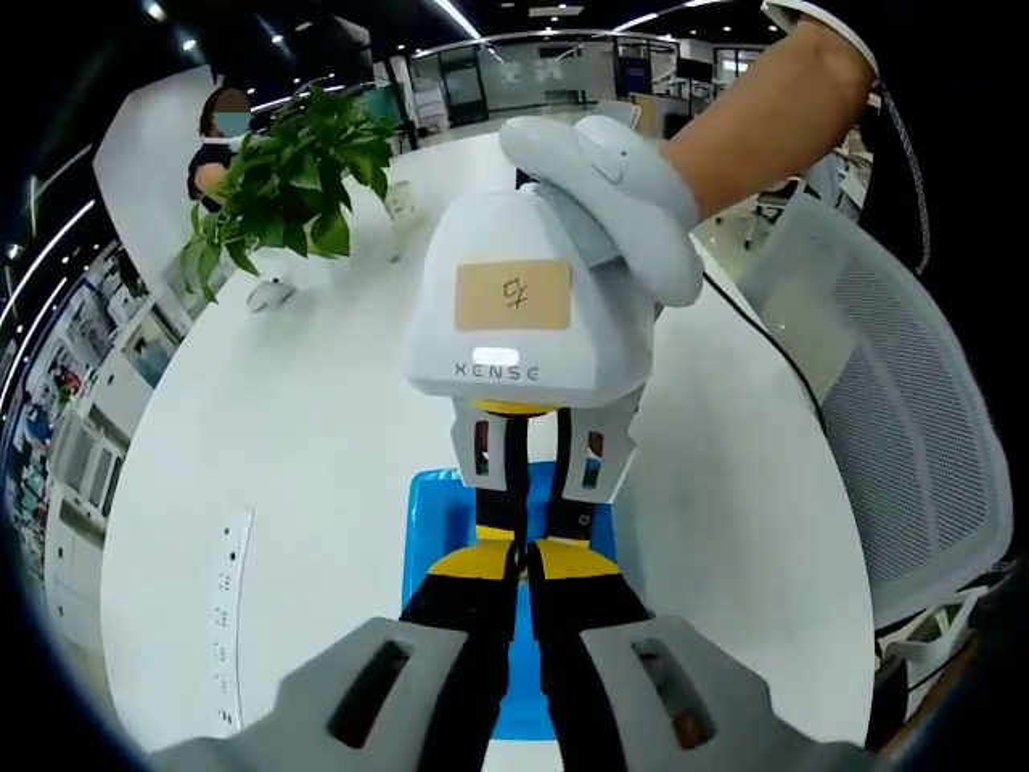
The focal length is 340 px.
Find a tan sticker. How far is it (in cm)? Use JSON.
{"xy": [526, 293], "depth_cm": 6.9}
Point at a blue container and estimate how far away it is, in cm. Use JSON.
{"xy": [441, 505], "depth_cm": 22.4}
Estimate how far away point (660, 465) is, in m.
0.24
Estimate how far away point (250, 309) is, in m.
0.51
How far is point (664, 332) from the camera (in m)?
0.33
